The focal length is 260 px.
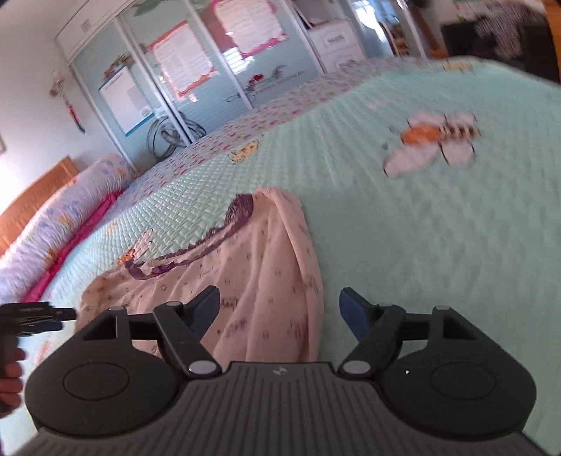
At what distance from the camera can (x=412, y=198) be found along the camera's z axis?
0.219 meters

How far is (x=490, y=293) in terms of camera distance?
11.8 cm

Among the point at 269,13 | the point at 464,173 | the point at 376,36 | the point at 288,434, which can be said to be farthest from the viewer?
the point at 376,36

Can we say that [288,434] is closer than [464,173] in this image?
Yes

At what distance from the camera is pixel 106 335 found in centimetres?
7.1

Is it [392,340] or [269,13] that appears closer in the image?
[392,340]

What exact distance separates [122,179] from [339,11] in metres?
2.076

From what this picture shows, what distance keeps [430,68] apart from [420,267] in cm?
62.0

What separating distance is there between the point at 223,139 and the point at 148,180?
0.465 m

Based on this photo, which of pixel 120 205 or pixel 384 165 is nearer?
pixel 384 165

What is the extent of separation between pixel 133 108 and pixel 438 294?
8.525 ft

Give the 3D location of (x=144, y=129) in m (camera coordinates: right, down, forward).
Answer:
(-1.278, -0.951, 2.059)

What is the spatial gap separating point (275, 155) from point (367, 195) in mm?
265

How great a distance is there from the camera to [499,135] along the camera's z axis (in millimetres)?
215

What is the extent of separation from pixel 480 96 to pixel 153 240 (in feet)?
2.092

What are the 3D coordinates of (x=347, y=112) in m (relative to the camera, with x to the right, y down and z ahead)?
(0.133, -0.248, 0.491)

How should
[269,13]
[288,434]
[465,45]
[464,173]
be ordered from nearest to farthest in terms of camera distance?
[288,434]
[464,173]
[465,45]
[269,13]

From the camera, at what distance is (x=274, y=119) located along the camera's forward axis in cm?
77.0

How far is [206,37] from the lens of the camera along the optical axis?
1.589 m

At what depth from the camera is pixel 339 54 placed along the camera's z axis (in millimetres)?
1684

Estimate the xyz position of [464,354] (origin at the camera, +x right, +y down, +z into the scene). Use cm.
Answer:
(4.8, 3.3, 5.2)

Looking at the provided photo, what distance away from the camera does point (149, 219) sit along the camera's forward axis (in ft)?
1.880

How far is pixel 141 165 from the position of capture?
2264 mm
